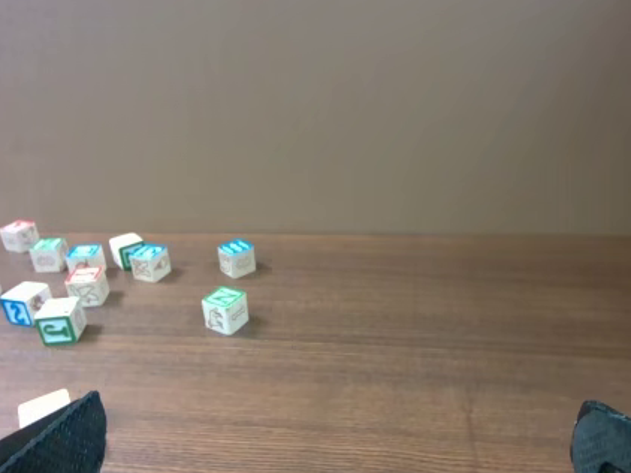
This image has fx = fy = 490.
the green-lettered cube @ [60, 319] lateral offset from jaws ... 10 in to the left
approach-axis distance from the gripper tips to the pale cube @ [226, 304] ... 12 in
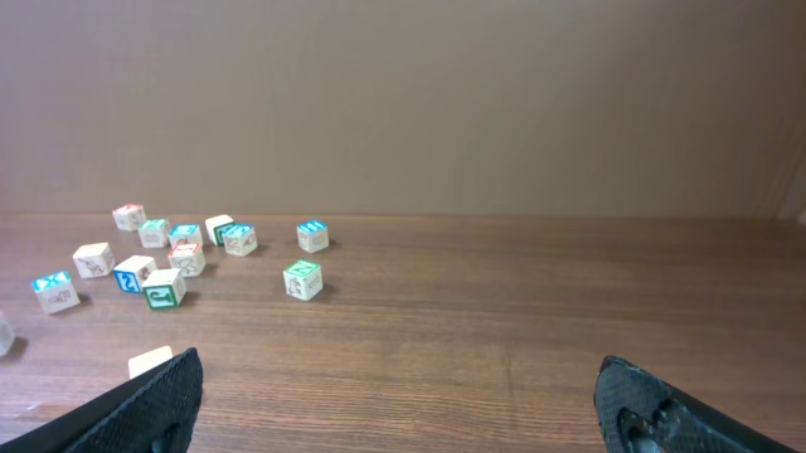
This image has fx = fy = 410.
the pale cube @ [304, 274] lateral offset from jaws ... 4 in to the left
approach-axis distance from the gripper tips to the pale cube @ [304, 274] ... 11 in
